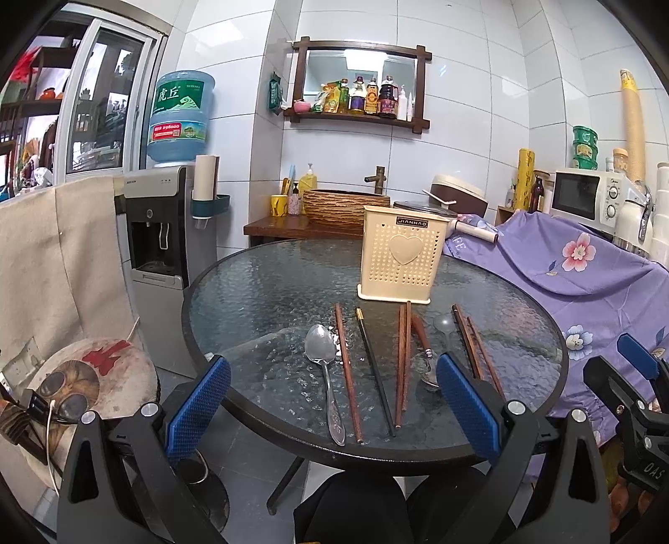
How much more remote from the camera is point column 244, row 220 than point column 550, row 330?

about 67.3 centimetres

Between point column 517, row 248 and point column 159, row 137, which is further from where the shot was taken?

point column 517, row 248

Which sits in front relative to the camera, point column 277, row 270 or point column 254, row 71?

point column 277, row 270

Could you estimate how far point column 499, row 407 is from the camera?

about 6.3 centimetres

how far point column 499, row 407 from point column 254, row 71

about 124.2 centimetres

